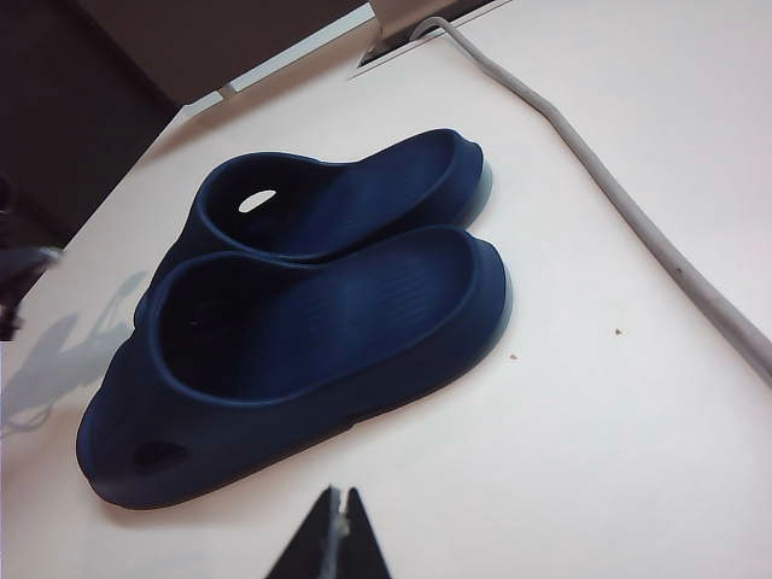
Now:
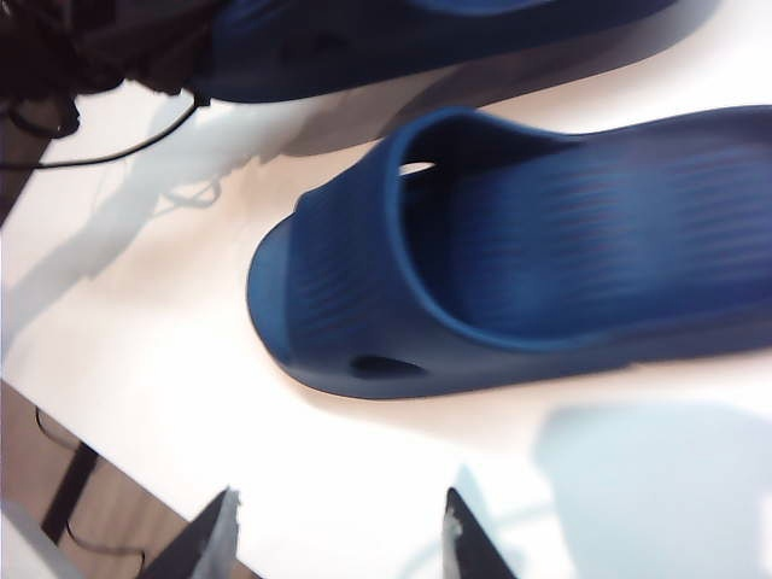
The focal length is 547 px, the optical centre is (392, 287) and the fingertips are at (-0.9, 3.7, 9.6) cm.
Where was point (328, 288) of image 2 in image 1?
[117, 405]
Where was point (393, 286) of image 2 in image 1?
[147, 370]
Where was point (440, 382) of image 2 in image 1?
[204, 465]
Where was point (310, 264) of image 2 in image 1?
[110, 397]
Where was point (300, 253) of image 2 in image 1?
[106, 395]
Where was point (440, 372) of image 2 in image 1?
[197, 448]
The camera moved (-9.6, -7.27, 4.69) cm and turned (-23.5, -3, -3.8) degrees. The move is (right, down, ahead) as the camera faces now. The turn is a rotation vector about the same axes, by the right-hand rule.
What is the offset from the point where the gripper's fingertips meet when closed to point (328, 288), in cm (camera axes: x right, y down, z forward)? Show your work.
Match in image 1: (117, 405)
Lens distortion: small
Without the rotation = (117, 405) rotated by (23.5, 3, 3.8) degrees = (152, 160)
Shift in x = 152 - 328 = -176 px
Pixels from centre = 152 - 392 = -240 px
Depth = (focal length * move right - pixels from centre * move ahead) / shift = (547 * (-9.6) - (-240) * 4.69) / (-176) = (-5251.2 - (-1125.6)) / (-176) = -4125.6 / (-176) = 23.4 cm
Right of the camera = (x - centre x) * depth / focal length = (328 - 392) * 23.4 / 547 = -2.7 cm
Down from the camera = (y - centre y) * depth / focal length = (288 - 287) * 23.4 / 547 = 0.0 cm
Offset = (right, down, depth) - fingertips = (-2.7, 0.0, 23.4) - (-0.9, 3.7, 9.6) = (-1.8, -3.7, 13.8) cm
Between the fingers? no
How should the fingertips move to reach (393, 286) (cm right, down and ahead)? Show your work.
Match in image 1: (147, 370)
Lens distortion: small
Without the rotation = (147, 370) rotated by (23.5, 3, 3.8) degrees = (177, 127)
Shift in x = 177 - 393 = -216 px
Pixels from centre = 177 - 392 = -215 px
Depth = (focal length * move right - pixels from centre * move ahead) / shift = (547 * (-9.6) - (-215) * 4.69) / (-216) = (-5251.2 - (-1008.35)) / (-216) = -4242.85 / (-216) = 19.6 cm
Right of the camera = (x - centre x) * depth / focal length = (393 - 392) * 19.6 / 547 = 0.0 cm
Down from the camera = (y - centre y) * depth / focal length = (286 - 287) * 19.6 / 547 = 0.0 cm
Offset = (right, down, depth) - fingertips = (0.0, 0.0, 19.6) - (-0.9, 3.7, 9.6) = (0.9, -3.7, 10.0) cm
Between the fingers? no
